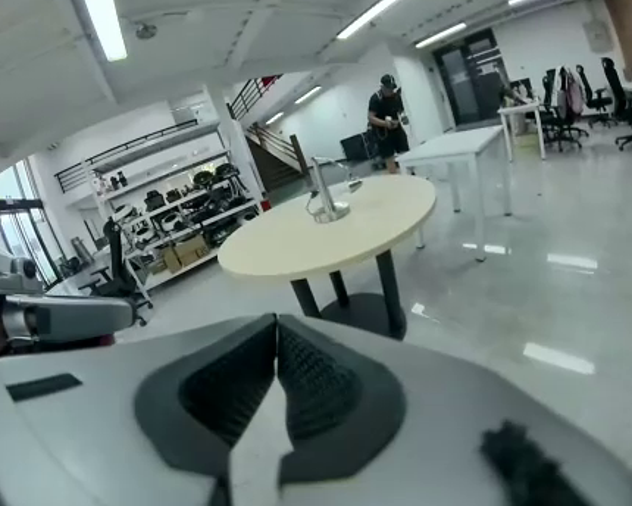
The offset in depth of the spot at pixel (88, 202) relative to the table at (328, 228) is 16 feet.
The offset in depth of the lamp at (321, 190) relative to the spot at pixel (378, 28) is -7 feet.
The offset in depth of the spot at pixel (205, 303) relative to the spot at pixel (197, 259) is -2 feet.
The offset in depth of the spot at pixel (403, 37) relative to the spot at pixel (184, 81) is 4 feet.
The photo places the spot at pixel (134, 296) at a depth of 8 feet.
